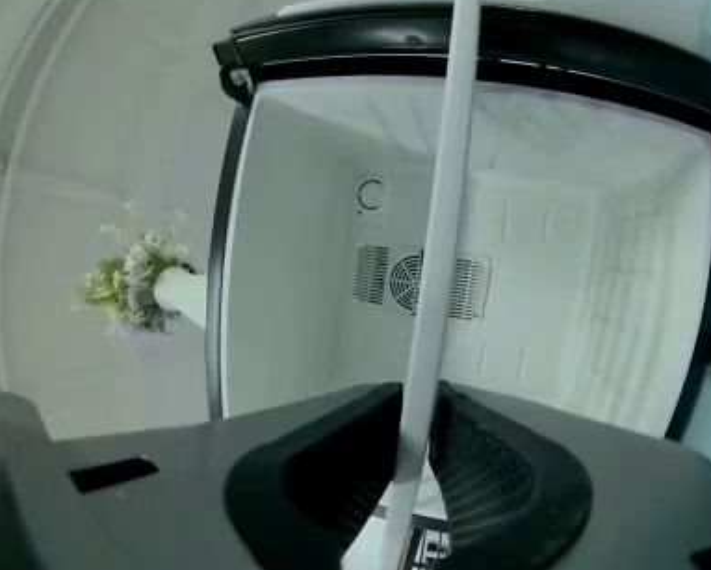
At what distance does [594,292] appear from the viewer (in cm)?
28.9

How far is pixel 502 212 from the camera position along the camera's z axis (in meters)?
0.344

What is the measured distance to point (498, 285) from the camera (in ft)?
1.186

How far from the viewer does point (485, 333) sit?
37.6 centimetres

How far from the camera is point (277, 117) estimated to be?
25.2 cm

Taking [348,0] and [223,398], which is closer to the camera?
[348,0]

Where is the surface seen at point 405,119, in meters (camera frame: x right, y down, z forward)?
(0.043, -0.156, 0.235)

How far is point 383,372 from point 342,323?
0.099m

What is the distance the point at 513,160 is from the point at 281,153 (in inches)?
10.22

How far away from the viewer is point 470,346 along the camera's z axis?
38.6cm

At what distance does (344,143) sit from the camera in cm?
32.9

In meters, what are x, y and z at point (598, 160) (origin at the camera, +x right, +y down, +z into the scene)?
(0.244, -0.123, 0.201)

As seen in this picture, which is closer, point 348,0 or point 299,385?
point 348,0

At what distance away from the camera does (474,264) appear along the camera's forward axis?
0.370 metres

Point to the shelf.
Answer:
(450, 179)

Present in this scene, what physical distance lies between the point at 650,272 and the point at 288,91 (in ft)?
1.282

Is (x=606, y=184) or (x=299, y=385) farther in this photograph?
(x=299, y=385)

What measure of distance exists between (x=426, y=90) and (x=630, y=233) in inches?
10.85
